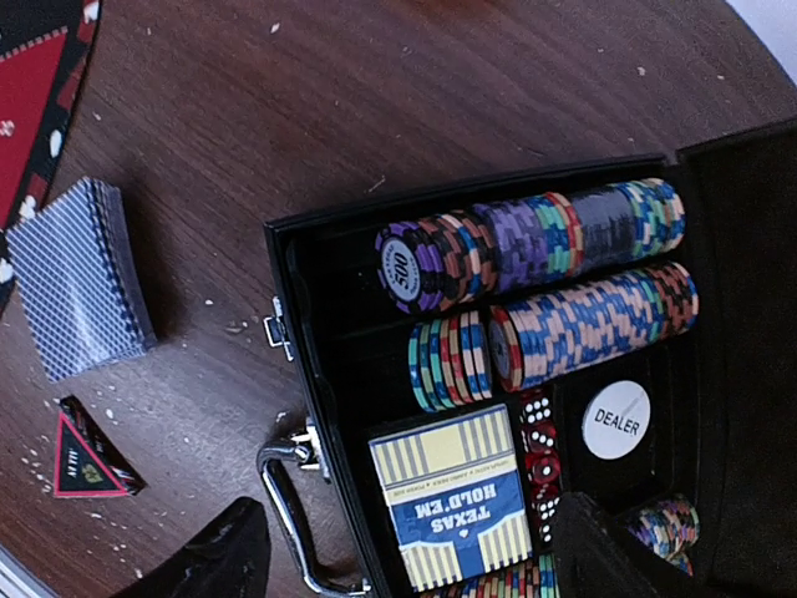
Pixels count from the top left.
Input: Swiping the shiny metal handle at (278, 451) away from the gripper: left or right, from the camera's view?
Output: Left
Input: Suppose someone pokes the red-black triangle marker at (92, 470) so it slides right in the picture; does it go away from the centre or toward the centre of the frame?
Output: Toward the centre
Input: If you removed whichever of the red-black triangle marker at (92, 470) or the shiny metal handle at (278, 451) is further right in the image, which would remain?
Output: The red-black triangle marker
